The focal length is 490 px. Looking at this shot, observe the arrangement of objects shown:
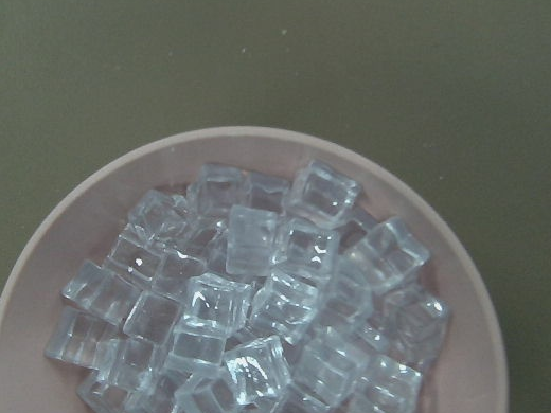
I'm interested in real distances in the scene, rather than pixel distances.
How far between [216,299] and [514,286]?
16.5 cm

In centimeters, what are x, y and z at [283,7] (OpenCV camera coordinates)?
(0.4, -11.4, 28.6)

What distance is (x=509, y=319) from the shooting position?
0.273 m

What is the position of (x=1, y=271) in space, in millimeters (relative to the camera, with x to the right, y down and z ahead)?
(-165, 39, 289)

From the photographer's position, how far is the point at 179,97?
0.288 m

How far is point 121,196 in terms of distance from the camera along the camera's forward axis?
0.687 ft

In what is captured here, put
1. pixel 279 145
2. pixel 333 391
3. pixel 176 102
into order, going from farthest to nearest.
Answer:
1. pixel 176 102
2. pixel 333 391
3. pixel 279 145

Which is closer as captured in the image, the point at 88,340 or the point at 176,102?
the point at 88,340

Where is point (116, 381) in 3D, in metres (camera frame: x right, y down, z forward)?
(-0.073, 0.081, 0.222)

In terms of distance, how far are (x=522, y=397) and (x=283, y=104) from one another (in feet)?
0.684

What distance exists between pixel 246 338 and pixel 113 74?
0.175m

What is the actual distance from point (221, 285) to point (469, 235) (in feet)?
0.470

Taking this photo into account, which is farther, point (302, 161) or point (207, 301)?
point (207, 301)

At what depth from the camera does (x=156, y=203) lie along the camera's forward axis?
0.731 ft

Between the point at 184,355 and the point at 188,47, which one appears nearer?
the point at 184,355

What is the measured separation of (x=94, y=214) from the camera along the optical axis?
20.6 cm

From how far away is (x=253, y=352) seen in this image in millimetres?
219

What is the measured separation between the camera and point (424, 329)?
0.689ft

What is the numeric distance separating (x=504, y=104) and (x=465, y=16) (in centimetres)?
5.4

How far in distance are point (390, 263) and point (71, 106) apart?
206 millimetres

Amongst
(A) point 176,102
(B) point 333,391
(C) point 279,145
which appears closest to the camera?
(C) point 279,145

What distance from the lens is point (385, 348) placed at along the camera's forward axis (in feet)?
0.700

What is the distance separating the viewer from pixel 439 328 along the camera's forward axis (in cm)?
20.8
